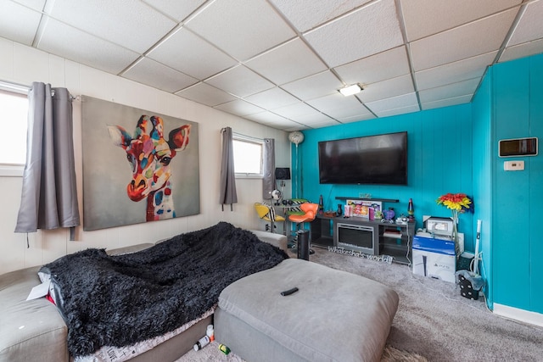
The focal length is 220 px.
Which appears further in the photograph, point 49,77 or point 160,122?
point 160,122

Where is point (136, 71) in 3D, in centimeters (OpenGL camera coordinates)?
(-139, 113, -222)

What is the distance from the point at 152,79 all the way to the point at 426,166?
13.7 ft

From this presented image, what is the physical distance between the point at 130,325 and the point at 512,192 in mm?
3244

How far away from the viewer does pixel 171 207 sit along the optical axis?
8.95 ft

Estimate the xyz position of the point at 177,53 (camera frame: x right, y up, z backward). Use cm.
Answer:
(-83, 113, -192)

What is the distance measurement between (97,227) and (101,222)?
6 centimetres

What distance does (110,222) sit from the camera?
2219 millimetres

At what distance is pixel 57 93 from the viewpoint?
1.87m

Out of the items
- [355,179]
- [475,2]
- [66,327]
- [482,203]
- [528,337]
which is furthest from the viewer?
[355,179]

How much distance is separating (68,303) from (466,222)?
15.0 ft

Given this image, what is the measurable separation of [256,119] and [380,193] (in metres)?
2.67

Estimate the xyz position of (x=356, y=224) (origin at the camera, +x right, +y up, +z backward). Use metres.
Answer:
(1.49, -0.75, -3.76)

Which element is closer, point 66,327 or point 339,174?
point 66,327

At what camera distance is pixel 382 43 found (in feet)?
5.88

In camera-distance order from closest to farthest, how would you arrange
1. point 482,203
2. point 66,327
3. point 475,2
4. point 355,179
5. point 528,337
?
point 66,327
point 475,2
point 528,337
point 482,203
point 355,179

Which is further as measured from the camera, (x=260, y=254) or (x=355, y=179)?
(x=355, y=179)

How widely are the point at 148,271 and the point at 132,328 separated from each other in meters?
0.77

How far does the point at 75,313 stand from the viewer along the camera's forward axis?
1229 mm

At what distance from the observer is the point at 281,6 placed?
4.58 ft

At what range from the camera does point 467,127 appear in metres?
3.25

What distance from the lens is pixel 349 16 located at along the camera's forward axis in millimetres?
1494

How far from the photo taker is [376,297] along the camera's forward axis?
1545 mm
